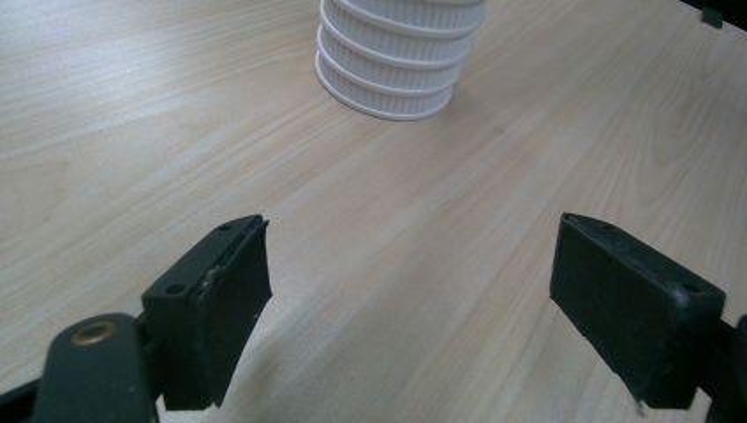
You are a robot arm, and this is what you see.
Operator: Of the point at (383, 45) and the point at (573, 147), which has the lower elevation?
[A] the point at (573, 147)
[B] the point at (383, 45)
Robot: A
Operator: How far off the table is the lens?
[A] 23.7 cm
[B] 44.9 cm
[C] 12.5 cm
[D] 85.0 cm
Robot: C
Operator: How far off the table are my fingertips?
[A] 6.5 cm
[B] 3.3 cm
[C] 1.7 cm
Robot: B
